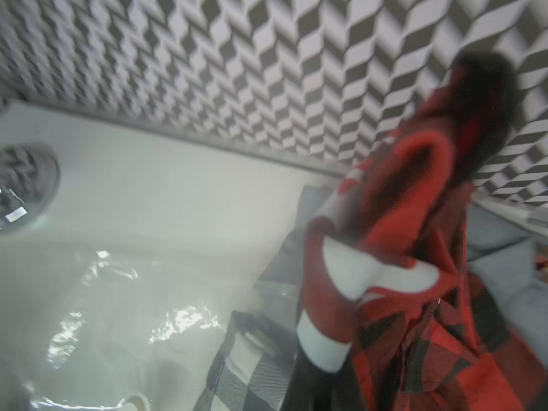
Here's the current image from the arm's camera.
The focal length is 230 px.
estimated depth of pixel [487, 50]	0.159m
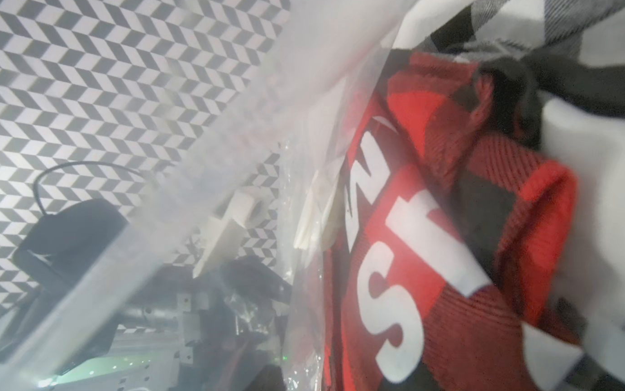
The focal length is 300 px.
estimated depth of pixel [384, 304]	0.077m
